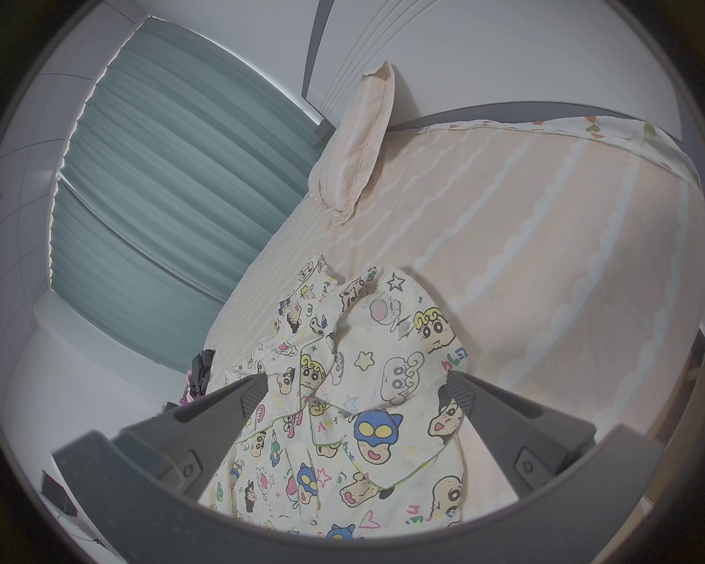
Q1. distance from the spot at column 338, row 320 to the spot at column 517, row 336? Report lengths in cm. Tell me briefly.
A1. Estimated: 18.0 centimeters.

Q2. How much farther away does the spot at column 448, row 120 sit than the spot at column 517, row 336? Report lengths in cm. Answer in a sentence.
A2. It's 22.1 centimeters farther away.

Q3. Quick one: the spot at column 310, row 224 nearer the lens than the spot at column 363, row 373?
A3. no

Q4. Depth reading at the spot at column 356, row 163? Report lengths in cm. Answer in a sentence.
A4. Its depth is about 42.7 centimeters.

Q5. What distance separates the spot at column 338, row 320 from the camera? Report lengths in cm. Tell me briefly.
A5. 22.1 centimeters or so.

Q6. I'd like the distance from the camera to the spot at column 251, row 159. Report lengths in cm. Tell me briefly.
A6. 118.2 centimeters from the camera.

